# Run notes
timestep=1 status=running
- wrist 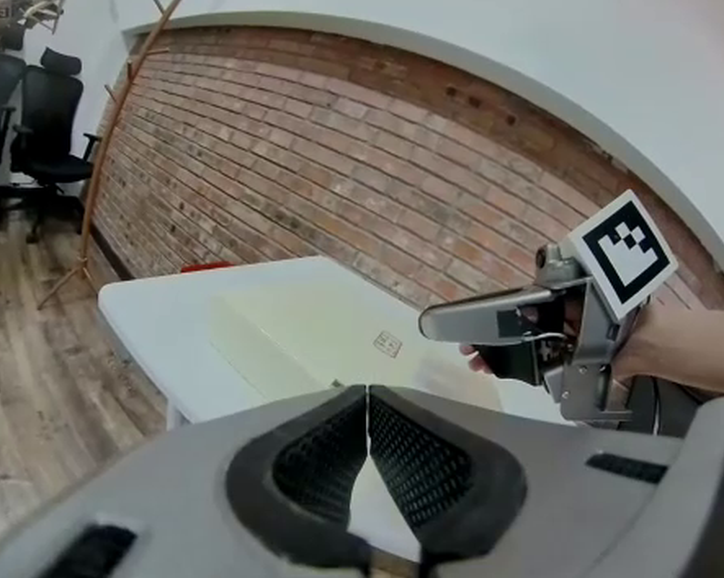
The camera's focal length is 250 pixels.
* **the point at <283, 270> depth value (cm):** 50.6
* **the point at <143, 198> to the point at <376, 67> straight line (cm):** 127.3
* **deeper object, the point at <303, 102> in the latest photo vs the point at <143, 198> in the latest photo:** point at <143, 198> in the latest photo
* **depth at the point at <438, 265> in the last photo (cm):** 67.5
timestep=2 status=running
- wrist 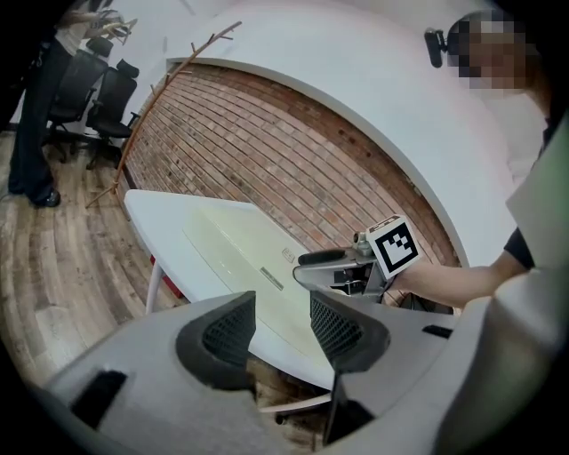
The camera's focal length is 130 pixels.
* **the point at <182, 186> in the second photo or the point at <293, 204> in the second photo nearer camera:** point at <293, 204> in the second photo
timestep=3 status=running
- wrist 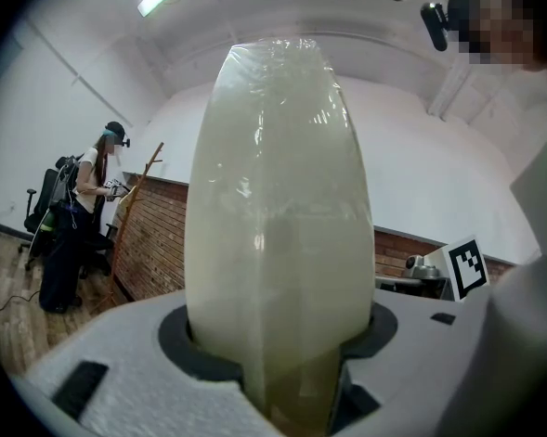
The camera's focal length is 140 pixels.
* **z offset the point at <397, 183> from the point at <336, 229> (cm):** 59.6
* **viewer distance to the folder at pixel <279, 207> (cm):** 6.4
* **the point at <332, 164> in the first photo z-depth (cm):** 70.0
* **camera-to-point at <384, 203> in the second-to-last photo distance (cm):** 62.2
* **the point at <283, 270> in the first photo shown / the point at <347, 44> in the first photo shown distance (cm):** 80.4
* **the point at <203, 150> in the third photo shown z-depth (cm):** 6.9
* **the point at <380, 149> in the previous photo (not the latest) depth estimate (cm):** 59.0
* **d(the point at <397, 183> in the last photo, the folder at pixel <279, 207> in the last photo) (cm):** 97.6
